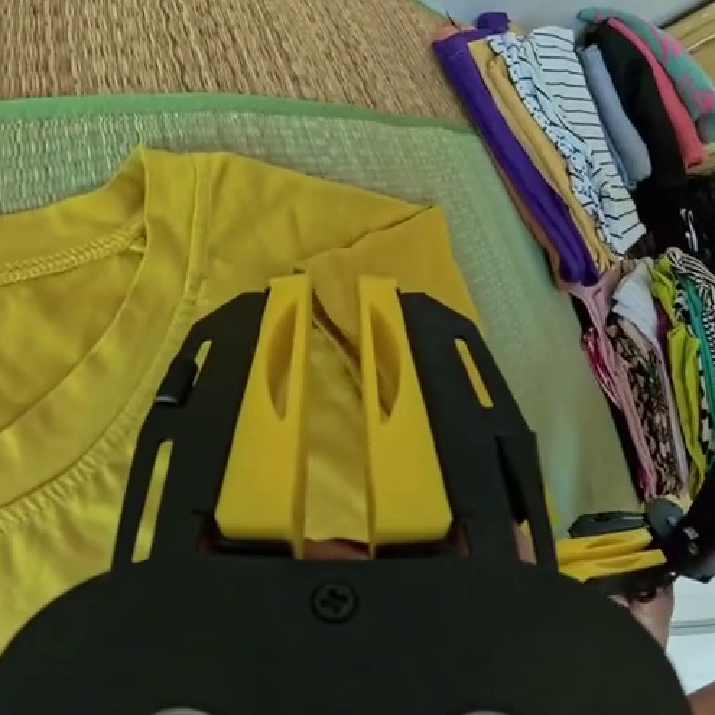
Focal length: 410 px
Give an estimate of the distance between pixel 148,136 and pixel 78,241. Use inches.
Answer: 3.3 inches
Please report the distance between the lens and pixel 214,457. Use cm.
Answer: 7.4 centimetres
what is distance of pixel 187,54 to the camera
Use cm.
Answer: 21.8 centimetres
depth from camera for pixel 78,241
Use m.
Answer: 0.163 metres
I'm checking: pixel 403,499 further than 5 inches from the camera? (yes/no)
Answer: no
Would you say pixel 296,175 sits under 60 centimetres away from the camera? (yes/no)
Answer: yes
